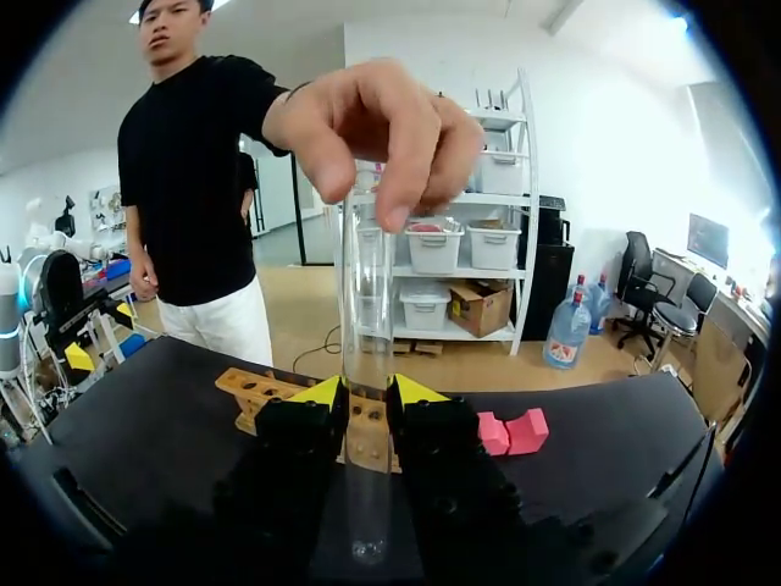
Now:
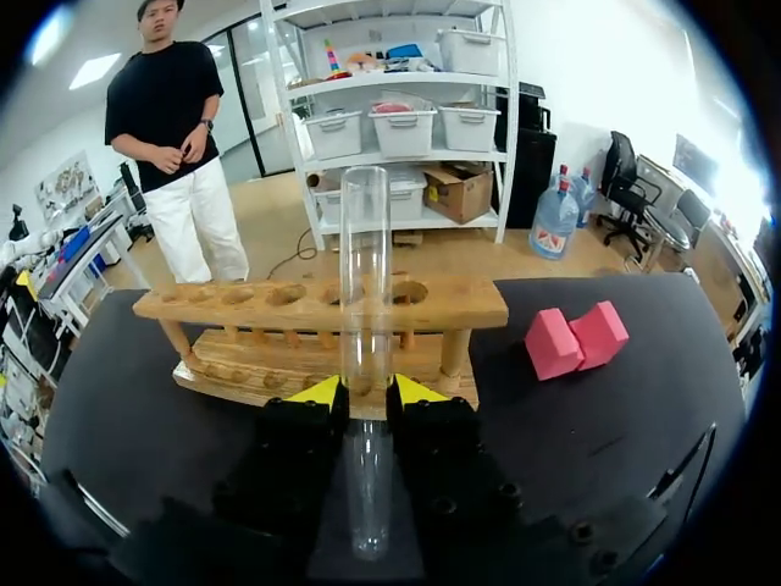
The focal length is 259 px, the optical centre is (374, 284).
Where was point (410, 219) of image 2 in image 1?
[433, 330]
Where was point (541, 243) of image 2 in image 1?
[553, 354]
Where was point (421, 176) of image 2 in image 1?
[446, 291]
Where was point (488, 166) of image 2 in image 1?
[509, 283]
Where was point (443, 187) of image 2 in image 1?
[465, 303]
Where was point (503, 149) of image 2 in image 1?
[522, 266]
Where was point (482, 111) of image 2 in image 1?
[505, 231]
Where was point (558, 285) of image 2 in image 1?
[513, 397]
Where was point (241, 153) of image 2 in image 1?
[286, 237]
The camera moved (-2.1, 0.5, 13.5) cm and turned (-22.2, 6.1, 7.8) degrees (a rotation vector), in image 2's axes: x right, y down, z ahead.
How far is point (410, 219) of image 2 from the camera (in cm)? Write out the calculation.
Same point in image 1: (433, 330)
Lens distortion: small
With the camera's turn undone = (433, 330) rotated by (22.2, -6.1, -7.8) degrees = (404, 222)
Shift in x = 404 - 410 = -6 px, too small to triangulate
Depth by eye ≈ 144.7 cm
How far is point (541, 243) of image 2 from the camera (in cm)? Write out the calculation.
Same point in image 1: (553, 354)
Lens distortion: too large to triangulate
Depth by eye ≈ 132.1 cm
